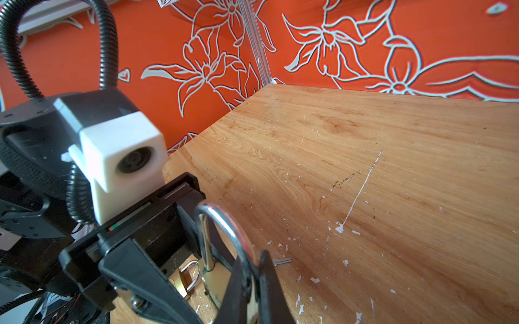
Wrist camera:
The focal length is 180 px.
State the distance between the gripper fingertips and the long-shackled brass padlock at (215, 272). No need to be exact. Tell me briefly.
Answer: The gap is 0.05 m.
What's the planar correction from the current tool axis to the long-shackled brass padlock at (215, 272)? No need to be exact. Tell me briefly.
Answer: Go 0.03 m left and 0.04 m down.
